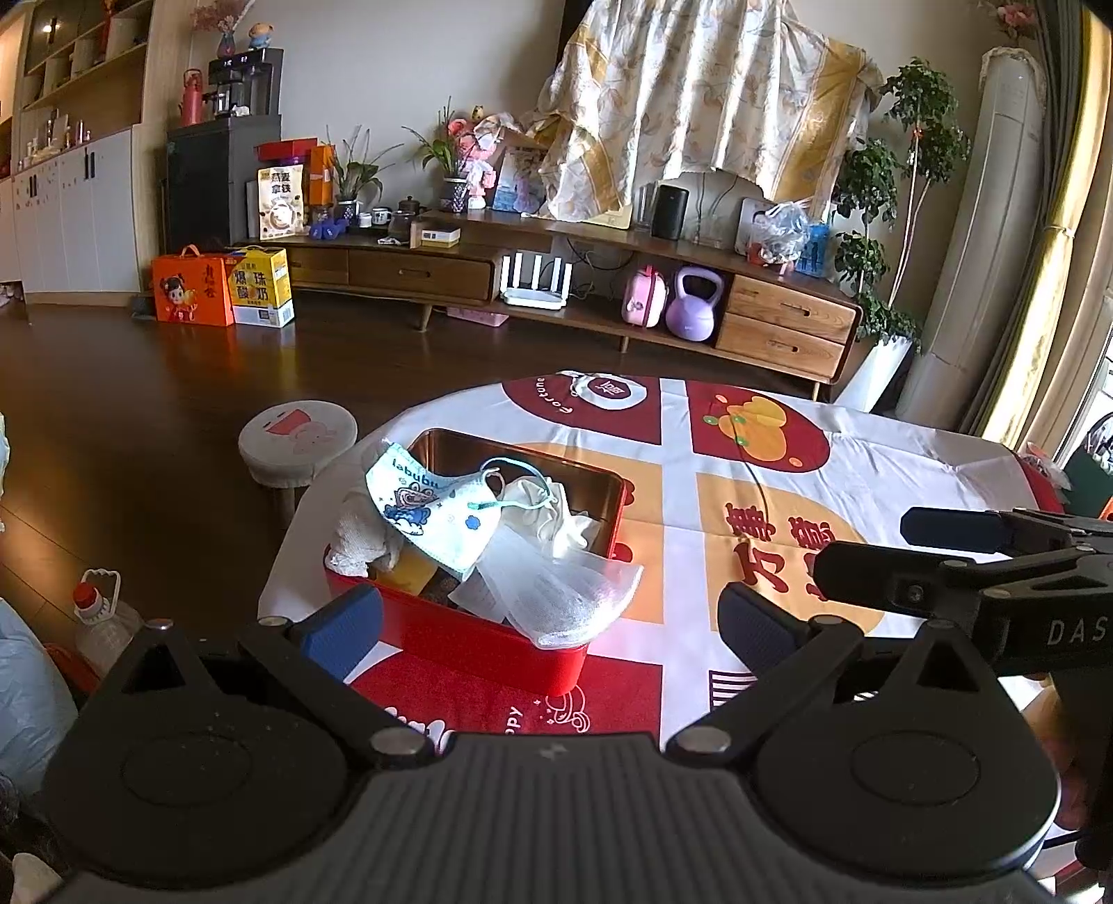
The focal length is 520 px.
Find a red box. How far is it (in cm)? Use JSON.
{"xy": [445, 629], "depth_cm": 30.5}
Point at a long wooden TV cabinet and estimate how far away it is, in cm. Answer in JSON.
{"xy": [432, 268], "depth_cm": 178.1}
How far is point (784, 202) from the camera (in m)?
1.62
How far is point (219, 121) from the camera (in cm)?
145.5
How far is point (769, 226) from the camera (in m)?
1.61
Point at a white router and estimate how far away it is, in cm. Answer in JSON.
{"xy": [533, 294], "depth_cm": 190.7}
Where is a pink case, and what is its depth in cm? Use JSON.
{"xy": [643, 298], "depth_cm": 176.3}
